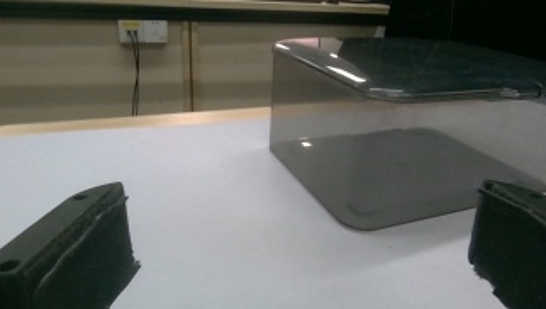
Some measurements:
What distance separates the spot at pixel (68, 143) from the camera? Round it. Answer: ~35 cm
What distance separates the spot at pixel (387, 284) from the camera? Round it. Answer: ~22 cm
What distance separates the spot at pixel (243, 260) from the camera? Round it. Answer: ~23 cm
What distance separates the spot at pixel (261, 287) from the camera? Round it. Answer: ~21 cm
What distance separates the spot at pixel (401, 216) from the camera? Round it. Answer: ~27 cm
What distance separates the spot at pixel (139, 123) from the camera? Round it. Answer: ~48 cm
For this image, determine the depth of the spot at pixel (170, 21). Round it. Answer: ~135 cm
